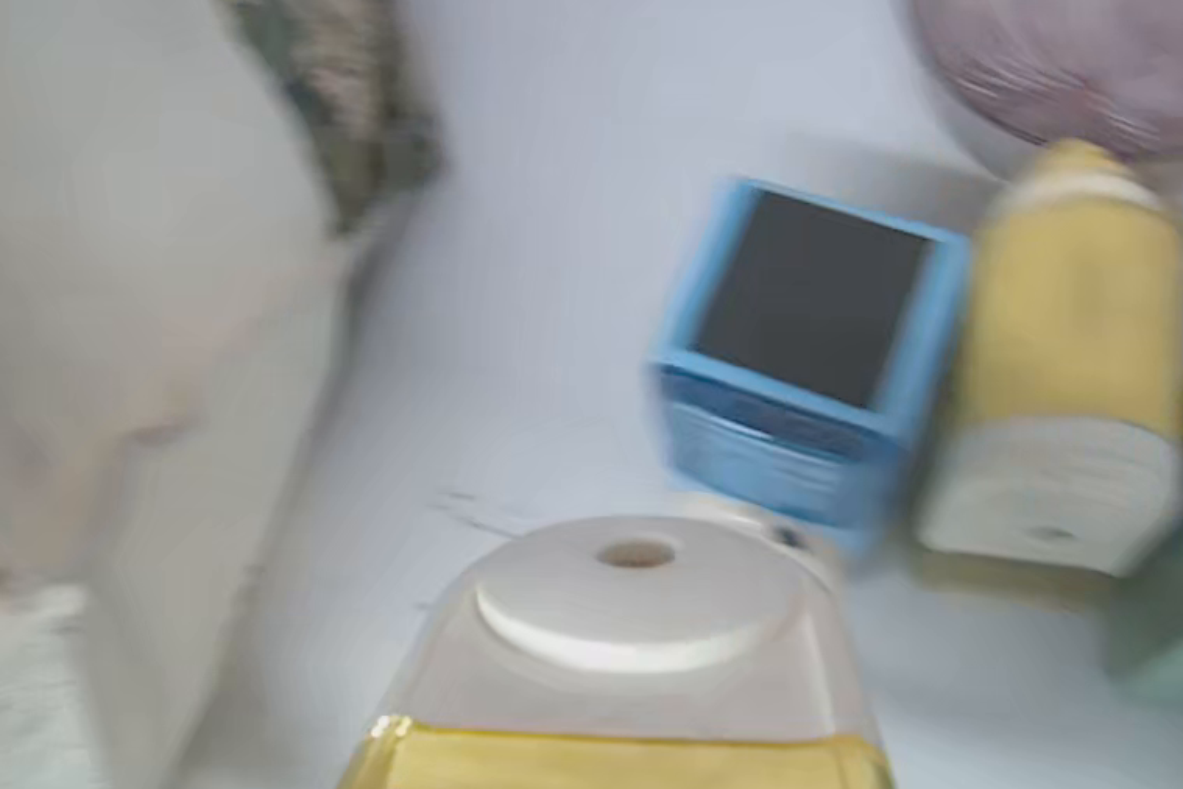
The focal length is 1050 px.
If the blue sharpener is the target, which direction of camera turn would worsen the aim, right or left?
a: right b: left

b

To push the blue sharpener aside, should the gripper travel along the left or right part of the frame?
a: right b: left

a

